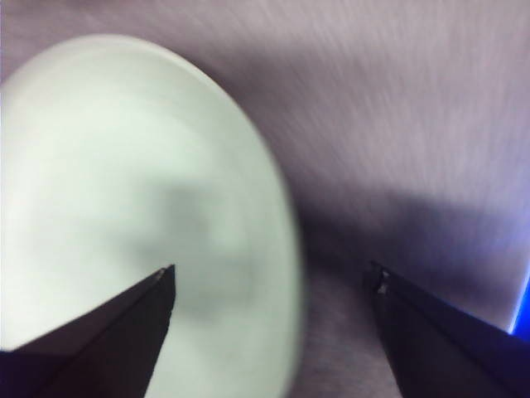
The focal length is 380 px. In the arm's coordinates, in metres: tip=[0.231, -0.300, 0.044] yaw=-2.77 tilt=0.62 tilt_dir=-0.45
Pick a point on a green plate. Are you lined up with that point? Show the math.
Green plate: pixel (125, 182)
Going straight down, the gripper lands at: (270, 275)
Offset right in the picture ≈ -0.084 m
Offset up in the picture ≈ 0.039 m
Picture right, in the arm's axes = (cos(yaw), sin(yaw)) = (cos(-2.77), sin(-2.77)) = (-0.932, -0.363)
Picture up, in the arm's axes = (-sin(yaw), cos(yaw)) = (0.363, -0.932)
Move = offset right × picture right + offset up × picture up = -0.084 × (-0.932, -0.363) + 0.039 × (0.363, -0.932) = (0.092, -0.006) m
Target = tip + move = (0.231, -0.300) + (0.092, -0.006) = (0.323, -0.306) m
Distance to move = √(0.092² + (-0.006)²) = 0.092 m
Lined up (within 0.02 m)? 0.092 ≥ 0.02, so no
